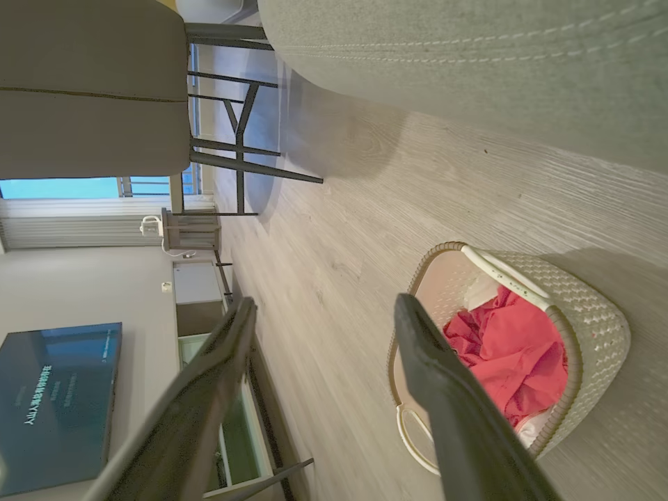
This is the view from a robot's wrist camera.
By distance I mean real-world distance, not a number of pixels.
Between point (405, 149) and point (300, 316), how far is it?

86.4 centimeters

From where this photo was taken, how far away is point (524, 101)?

15.6 centimeters

Tell me: point (300, 316) or point (161, 149), which is nearer the camera?

Point (161, 149)

I'd like to know the distance between point (417, 204) and point (524, 101).

52.1 centimeters

Can you tell how far point (655, 73) is from the camera?

10.7 centimeters

